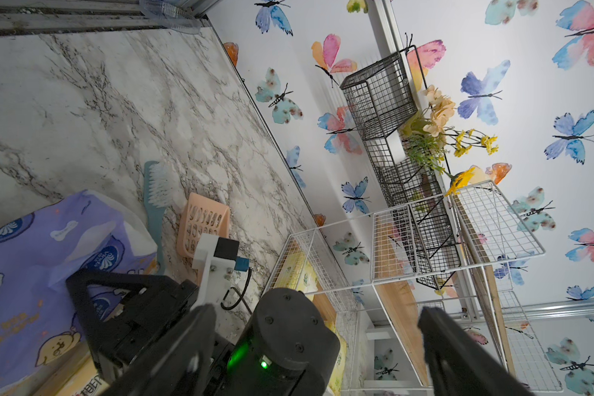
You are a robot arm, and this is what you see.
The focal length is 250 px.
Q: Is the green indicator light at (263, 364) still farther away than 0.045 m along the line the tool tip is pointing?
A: no
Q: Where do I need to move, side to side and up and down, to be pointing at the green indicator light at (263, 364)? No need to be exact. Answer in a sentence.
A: It needs 0.03 m left and 0.08 m down.
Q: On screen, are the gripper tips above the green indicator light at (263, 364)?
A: Yes.
